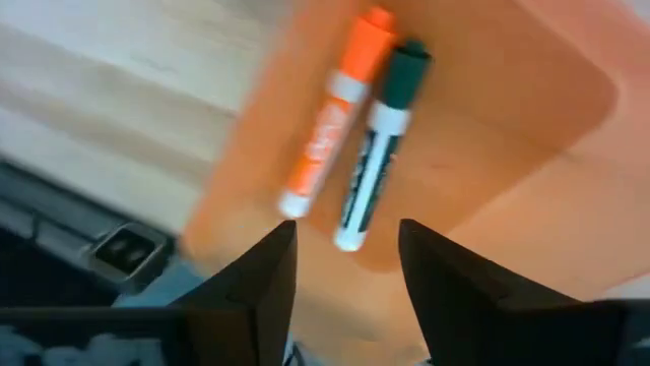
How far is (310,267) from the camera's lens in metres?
0.24

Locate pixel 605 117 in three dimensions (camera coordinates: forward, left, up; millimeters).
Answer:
(133, -115, 26)

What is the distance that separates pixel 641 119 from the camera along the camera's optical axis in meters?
0.13

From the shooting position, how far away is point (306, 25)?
15.6cm

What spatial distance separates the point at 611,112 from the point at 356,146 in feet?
0.36

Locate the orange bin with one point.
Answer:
(488, 122)

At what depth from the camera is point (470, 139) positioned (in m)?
0.16

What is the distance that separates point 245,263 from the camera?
0.248 feet

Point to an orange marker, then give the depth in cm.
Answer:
(330, 122), 15.9 cm

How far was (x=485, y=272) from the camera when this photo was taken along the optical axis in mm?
69

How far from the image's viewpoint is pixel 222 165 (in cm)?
22.4

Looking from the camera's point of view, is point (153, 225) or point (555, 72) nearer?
point (555, 72)

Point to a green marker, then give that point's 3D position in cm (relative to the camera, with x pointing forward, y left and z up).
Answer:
(378, 143), at (15.5, -2.6, 1.8)

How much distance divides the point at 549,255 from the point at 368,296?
11.9 centimetres

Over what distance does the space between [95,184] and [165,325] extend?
320 mm

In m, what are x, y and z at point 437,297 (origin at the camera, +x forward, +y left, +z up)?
(0.079, -0.028, -0.028)

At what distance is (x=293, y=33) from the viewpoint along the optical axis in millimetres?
160

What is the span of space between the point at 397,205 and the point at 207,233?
0.531 feet

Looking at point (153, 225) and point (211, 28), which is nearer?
point (211, 28)

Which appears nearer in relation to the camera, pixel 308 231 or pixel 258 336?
pixel 258 336
